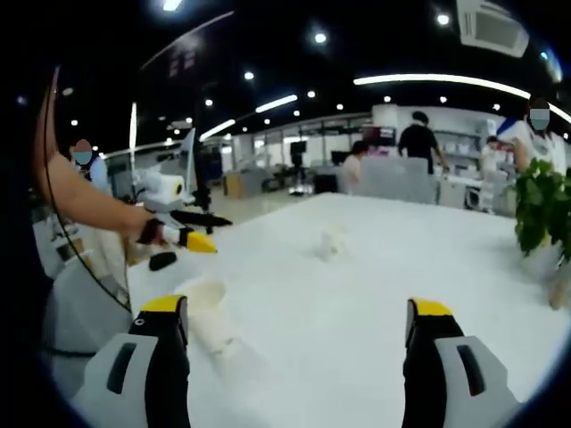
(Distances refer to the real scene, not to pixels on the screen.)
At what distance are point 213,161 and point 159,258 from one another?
18.981ft

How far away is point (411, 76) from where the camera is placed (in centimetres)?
215.9

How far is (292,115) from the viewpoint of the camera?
5376 millimetres

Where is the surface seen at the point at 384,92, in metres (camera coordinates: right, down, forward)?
(2.320, -3.208, 3.673)

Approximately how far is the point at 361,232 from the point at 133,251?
2.10 m

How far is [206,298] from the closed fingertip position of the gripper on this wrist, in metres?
0.14

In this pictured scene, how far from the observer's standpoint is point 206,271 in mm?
428

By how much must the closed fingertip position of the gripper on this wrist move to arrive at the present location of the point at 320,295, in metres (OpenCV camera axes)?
(0.038, 0.092, 0.204)

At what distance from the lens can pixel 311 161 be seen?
577.1 centimetres

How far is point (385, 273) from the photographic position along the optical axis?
1.216ft

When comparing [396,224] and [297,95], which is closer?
[396,224]

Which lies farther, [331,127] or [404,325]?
[331,127]

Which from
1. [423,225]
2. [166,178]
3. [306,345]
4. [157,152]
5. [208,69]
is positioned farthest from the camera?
[157,152]

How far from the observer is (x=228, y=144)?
5.39 m

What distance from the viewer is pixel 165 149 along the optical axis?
487.1 cm

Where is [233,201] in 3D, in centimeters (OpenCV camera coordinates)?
(-173.0, -45.4, 515.5)

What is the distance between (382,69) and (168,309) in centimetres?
432.7

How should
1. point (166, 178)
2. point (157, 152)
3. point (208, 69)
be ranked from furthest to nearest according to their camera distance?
1. point (157, 152)
2. point (208, 69)
3. point (166, 178)

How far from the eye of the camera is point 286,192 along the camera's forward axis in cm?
569.5

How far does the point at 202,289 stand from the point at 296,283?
0.21 metres

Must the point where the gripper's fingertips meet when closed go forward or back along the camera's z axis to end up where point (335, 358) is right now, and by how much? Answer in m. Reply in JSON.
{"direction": "forward", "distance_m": 0.070}

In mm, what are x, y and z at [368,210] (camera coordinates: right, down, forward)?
(343, -29, 829)

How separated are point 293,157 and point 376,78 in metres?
2.98

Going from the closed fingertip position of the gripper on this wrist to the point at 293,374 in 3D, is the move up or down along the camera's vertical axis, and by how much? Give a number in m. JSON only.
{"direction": "down", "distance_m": 0.143}

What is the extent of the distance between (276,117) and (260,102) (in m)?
1.04

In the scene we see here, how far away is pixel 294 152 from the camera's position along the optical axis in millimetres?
4790

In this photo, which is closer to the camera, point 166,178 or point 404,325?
point 404,325
